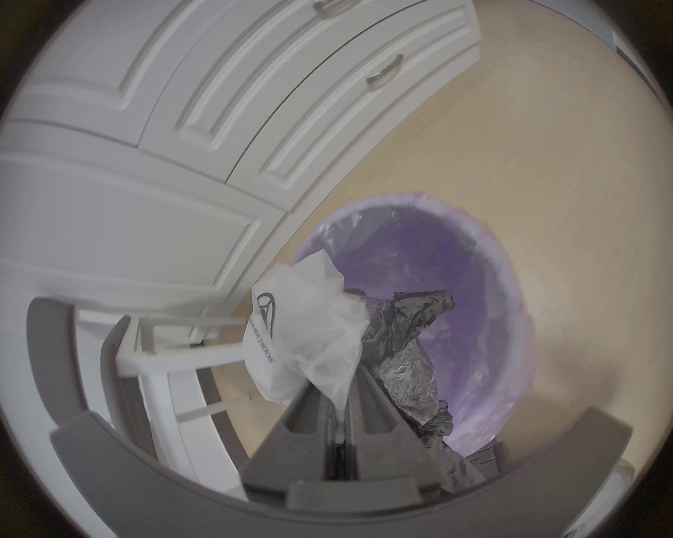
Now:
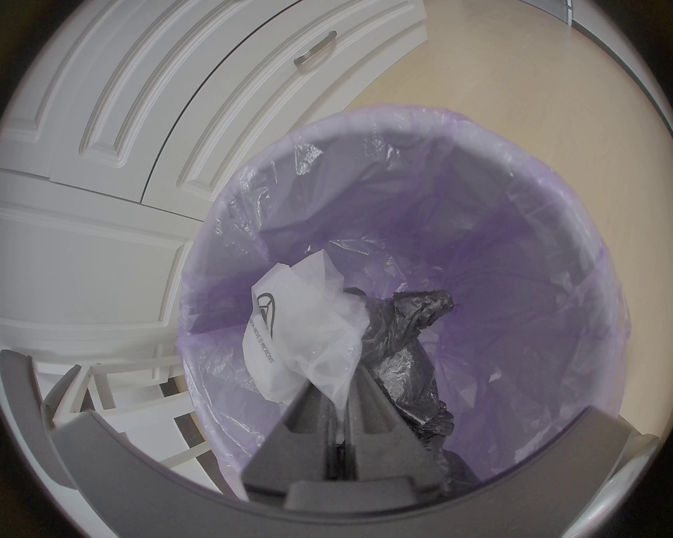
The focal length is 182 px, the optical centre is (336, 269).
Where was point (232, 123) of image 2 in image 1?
[311, 128]
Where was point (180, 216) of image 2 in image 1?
[256, 198]
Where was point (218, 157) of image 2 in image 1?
[296, 154]
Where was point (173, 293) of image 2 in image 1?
[232, 262]
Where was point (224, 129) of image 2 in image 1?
[304, 132]
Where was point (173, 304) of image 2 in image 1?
[230, 271]
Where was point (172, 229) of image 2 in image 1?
[246, 208]
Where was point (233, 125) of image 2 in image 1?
[312, 130]
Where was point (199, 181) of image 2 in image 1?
[278, 172]
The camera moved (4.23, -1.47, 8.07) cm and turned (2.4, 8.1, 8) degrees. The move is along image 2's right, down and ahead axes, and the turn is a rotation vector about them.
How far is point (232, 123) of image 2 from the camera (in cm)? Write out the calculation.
Same point in image 1: (311, 128)
Lens distortion: too large to triangulate
Depth by eye ≈ 22.7 cm
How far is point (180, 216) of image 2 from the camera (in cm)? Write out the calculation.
Same point in image 1: (256, 198)
Lens distortion: too large to triangulate
Depth by eye ≈ 27.0 cm
